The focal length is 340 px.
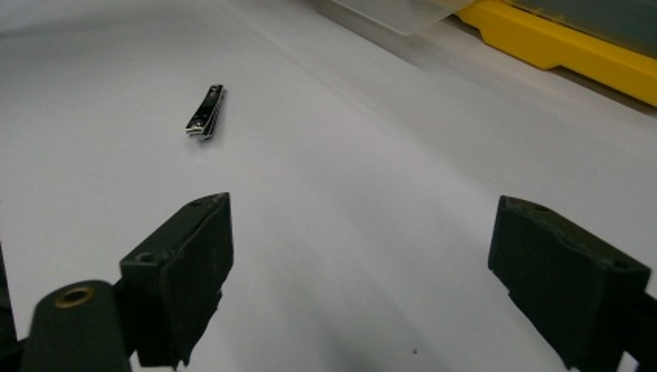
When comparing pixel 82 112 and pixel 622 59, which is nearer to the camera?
pixel 622 59

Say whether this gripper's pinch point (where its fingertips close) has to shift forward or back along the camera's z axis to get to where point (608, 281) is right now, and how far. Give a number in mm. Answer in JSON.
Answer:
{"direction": "back", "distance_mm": 54}

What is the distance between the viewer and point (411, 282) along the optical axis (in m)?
0.145

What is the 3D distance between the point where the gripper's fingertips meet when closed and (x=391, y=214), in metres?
0.060

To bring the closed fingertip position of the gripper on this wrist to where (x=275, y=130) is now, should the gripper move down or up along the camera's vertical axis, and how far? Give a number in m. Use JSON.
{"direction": "up", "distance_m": 0.041}

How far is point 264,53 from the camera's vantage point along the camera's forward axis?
26.8cm

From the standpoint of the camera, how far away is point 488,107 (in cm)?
21.1

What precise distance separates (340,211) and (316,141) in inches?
2.06

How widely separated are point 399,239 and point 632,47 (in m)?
0.185

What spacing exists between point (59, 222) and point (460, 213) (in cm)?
20.9

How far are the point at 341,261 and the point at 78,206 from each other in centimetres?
14.9

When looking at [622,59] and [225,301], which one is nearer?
[225,301]

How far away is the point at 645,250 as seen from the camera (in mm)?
147

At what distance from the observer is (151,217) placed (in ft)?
0.578

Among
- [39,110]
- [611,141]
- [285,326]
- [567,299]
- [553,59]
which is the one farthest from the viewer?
[39,110]

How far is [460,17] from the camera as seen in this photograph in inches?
10.31

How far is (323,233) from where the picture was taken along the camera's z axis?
163mm

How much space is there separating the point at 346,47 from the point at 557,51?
145 mm

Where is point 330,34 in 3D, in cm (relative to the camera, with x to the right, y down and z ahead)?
(0.2, -12.5, 27.9)

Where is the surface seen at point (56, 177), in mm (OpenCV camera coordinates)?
(-162, -5, 200)

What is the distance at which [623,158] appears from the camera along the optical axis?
7.04 inches

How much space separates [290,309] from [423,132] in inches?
4.96

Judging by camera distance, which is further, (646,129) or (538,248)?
(646,129)

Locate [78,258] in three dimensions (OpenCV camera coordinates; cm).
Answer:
(-12.3, 3.6, 16.4)

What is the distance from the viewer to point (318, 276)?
150mm

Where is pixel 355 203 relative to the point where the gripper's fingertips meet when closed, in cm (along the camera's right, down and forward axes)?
(0.5, 0.3, 6.0)

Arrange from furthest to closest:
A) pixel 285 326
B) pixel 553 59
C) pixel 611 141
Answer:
pixel 553 59
pixel 611 141
pixel 285 326
